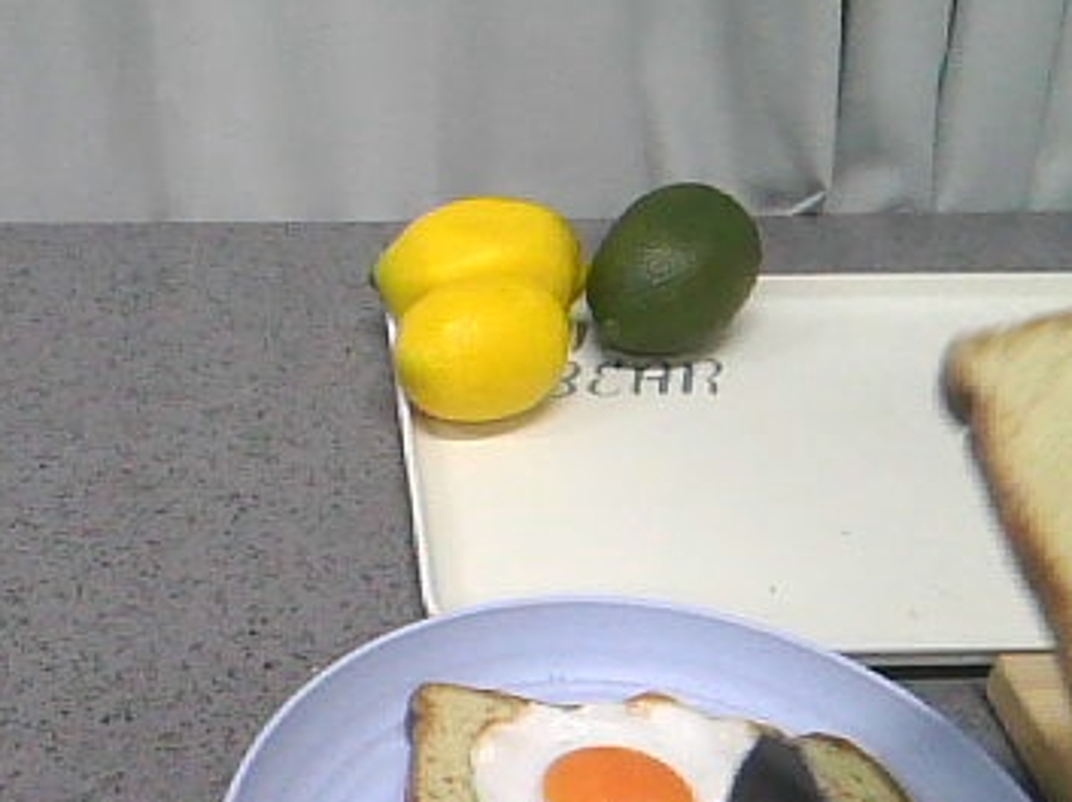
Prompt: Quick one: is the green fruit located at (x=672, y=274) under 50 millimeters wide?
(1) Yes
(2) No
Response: 2

